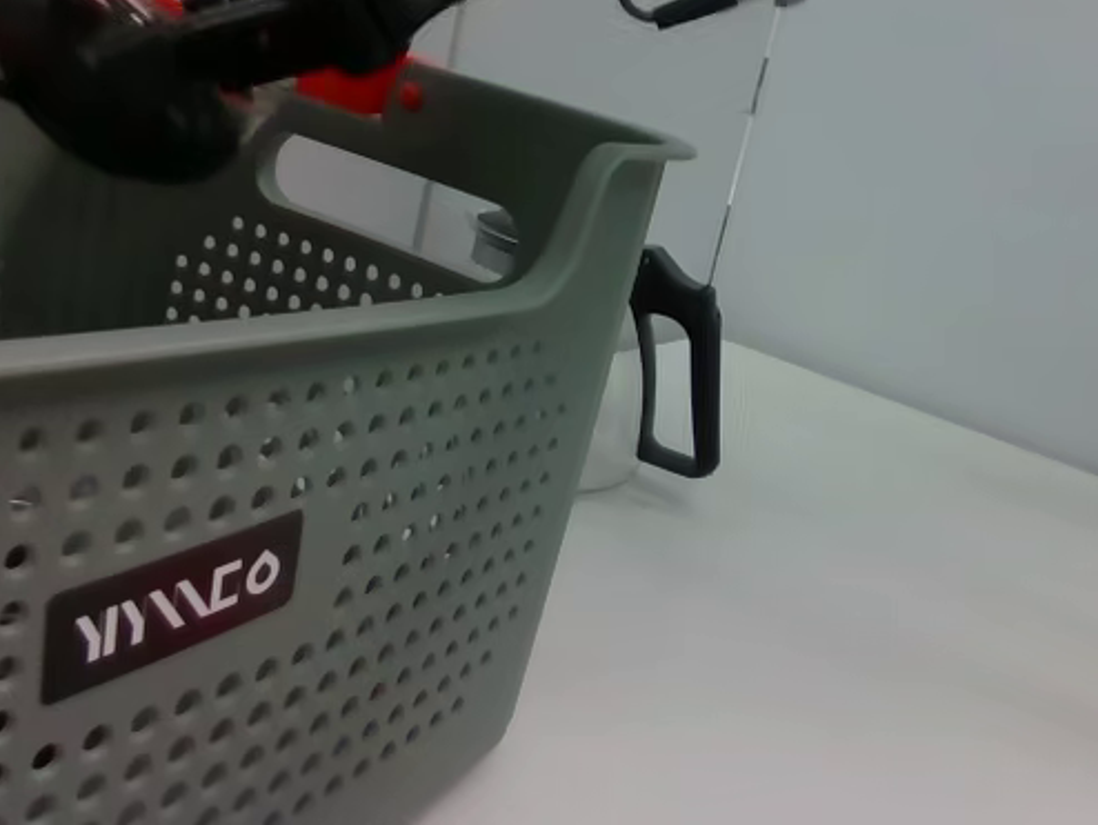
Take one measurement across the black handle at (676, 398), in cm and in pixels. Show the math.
True size ≈ 10.2 cm
Edge pixels: (676, 265), (676, 474)
Size in the image = 474 - 265 = 209 px
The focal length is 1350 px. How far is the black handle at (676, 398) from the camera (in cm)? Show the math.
Depth = focal length · true size / size in the image = 1350 · 10.2 / 209 = 65.9 cm
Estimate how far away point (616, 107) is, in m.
0.825
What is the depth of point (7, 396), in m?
0.210
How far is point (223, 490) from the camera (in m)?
0.255
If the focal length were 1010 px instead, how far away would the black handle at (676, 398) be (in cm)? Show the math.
Depth = focal length · true size / size in the image = 1010 · 10.2 / 209 = 49.3 cm
